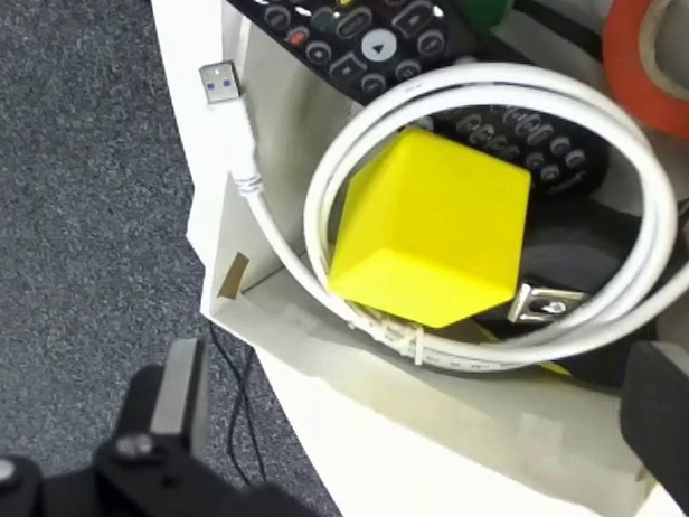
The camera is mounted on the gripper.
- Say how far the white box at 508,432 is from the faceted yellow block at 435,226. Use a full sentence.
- The distance from the white box at 508,432 to the faceted yellow block at 435,226 is 89 mm.
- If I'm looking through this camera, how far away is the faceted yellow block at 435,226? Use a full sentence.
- The depth of the faceted yellow block at 435,226 is 256 mm.
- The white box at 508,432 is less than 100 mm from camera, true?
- No.
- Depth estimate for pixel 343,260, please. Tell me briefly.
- Measured from the camera, pixel 343,260 is 271 mm away.
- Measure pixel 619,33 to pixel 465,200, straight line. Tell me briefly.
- The 3D distance between pixel 619,33 and pixel 465,200 comes to 77 mm.
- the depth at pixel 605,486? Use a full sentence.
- The estimated depth of pixel 605,486 from the camera is 276 mm.
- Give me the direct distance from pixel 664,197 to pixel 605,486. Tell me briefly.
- Pixel 664,197 and pixel 605,486 are 101 mm apart.
